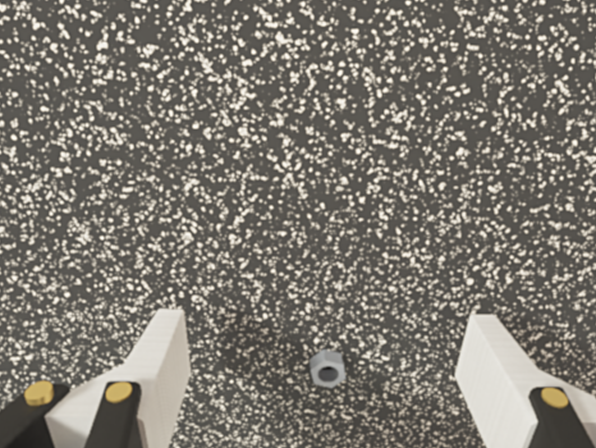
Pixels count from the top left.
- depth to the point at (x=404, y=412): 14.2 cm
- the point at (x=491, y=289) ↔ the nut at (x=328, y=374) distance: 5.4 cm
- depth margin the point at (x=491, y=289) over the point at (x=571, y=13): 2.9 cm
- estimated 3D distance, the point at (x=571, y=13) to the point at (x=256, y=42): 6.8 cm
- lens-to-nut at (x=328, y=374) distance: 13.3 cm
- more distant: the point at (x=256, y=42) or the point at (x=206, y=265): the point at (x=206, y=265)
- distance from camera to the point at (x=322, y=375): 13.2 cm
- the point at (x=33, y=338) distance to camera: 13.0 cm
